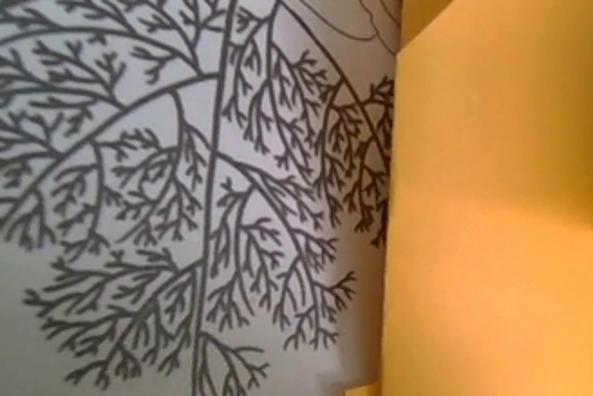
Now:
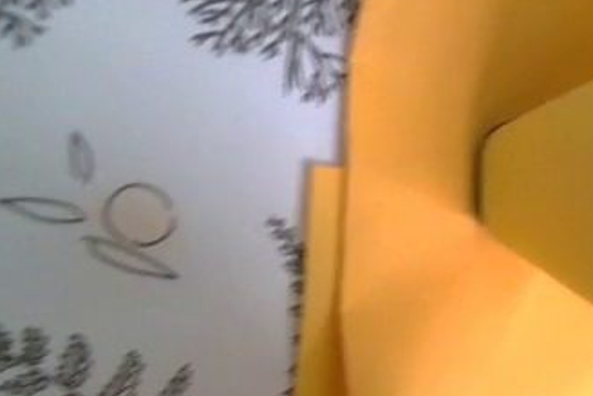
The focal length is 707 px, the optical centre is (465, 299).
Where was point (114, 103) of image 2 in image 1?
out of view
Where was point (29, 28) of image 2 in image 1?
out of view
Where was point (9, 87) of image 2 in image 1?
out of view
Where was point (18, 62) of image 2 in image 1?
out of view
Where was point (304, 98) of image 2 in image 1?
out of view
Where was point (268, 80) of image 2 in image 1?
out of view
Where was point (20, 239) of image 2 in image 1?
out of view
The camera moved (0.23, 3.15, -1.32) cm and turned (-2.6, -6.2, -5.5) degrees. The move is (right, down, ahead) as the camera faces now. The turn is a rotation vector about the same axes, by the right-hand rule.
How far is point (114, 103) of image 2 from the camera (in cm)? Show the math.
Same point in image 1: out of view, so can't triangulate
Estimated depth: about 7.7 cm
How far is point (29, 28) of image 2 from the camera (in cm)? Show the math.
Same point in image 1: out of view, so can't triangulate
Estimated depth: about 7.2 cm
